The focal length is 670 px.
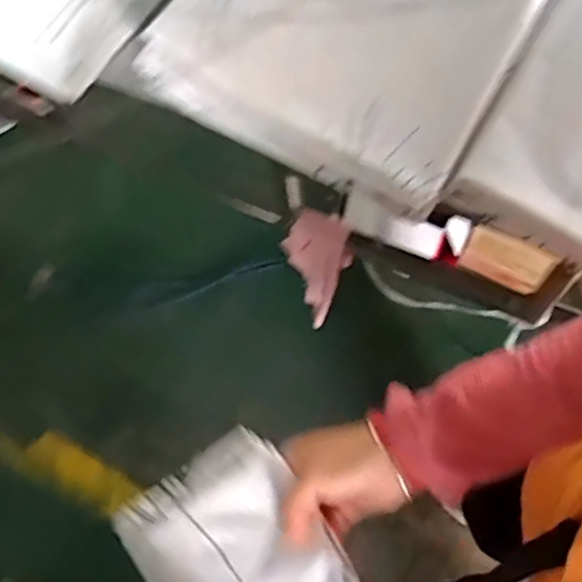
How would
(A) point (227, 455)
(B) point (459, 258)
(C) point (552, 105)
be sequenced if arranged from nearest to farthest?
(A) point (227, 455) → (C) point (552, 105) → (B) point (459, 258)

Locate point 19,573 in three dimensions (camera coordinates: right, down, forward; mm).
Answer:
(-547, 571, 1401)

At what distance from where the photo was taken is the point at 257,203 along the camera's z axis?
3.177 feet

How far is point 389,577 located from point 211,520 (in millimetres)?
870

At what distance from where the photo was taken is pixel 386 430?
1.459 feet

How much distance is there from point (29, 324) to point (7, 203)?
0.936ft

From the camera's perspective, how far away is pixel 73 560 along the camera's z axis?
1.47m

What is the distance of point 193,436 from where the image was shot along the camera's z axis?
143.6 cm

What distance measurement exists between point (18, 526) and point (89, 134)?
0.90 meters

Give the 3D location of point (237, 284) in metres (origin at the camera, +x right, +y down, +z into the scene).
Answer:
(-0.112, -0.016, 1.427)

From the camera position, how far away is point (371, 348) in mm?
1447

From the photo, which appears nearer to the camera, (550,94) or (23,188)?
(550,94)

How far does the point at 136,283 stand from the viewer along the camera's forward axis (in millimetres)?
1485

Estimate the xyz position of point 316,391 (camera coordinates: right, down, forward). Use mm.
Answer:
(56, 219, 1468)

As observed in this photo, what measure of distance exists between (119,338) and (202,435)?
27.7cm

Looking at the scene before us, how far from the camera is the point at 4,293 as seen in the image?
1.53 m

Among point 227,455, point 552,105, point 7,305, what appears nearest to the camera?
point 227,455

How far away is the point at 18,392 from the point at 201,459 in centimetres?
110.7

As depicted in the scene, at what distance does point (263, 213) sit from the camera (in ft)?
3.17

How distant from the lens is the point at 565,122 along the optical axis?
0.71 m

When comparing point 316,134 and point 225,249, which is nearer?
point 316,134

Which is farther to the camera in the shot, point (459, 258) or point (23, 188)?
point (23, 188)

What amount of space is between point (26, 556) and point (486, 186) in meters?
1.25
